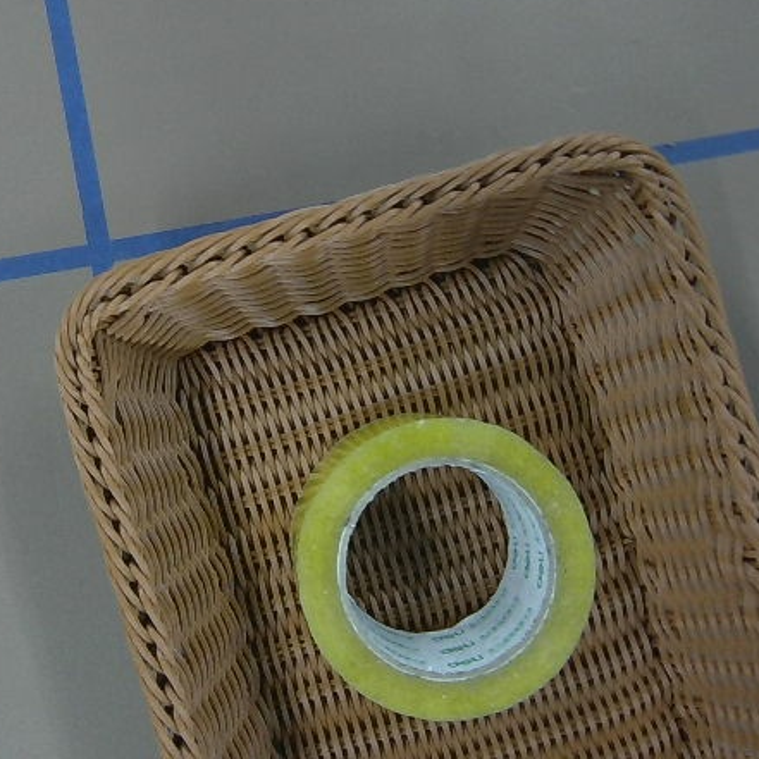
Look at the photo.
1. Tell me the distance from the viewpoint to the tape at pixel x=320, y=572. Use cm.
About 29.7 cm.
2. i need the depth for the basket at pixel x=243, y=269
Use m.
About 0.301 m.
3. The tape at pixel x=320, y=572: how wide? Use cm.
About 11.3 cm.
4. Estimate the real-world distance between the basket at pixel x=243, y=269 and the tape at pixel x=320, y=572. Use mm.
About 117 mm.
